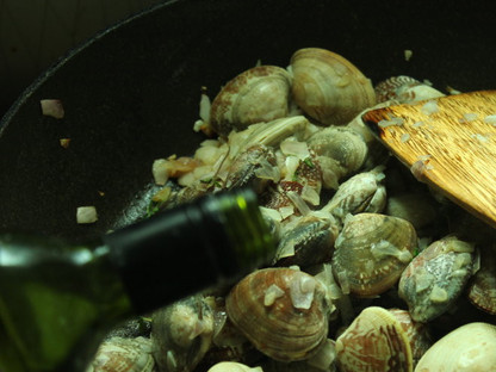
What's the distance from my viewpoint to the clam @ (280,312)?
Looks like 44.0 cm.

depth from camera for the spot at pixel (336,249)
Maybe 48.2 cm.

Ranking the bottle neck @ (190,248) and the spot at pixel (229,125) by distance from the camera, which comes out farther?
The spot at pixel (229,125), I'd say.

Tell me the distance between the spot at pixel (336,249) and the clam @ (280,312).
~5.4 cm

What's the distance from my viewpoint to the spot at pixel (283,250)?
Somewhere near 47.5 cm.

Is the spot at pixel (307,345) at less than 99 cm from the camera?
Yes.

